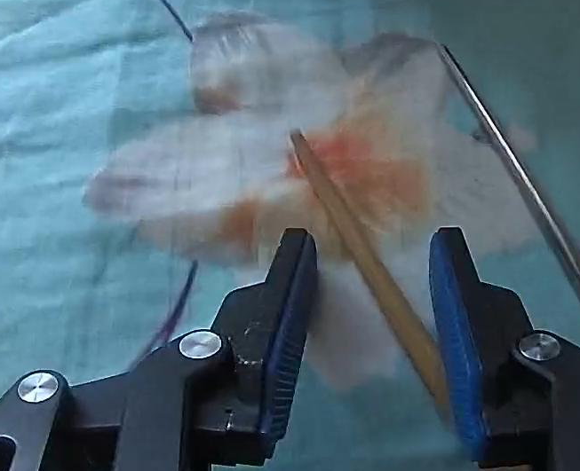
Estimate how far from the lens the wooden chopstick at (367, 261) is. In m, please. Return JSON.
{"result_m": 0.131}
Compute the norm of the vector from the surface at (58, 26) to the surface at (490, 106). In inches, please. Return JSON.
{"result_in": 5.2}
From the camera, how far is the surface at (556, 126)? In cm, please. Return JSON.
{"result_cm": 14.4}
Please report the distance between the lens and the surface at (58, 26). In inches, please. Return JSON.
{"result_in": 5.9}
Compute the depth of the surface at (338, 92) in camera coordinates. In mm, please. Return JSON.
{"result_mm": 146}
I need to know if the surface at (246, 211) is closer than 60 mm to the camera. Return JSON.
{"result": false}
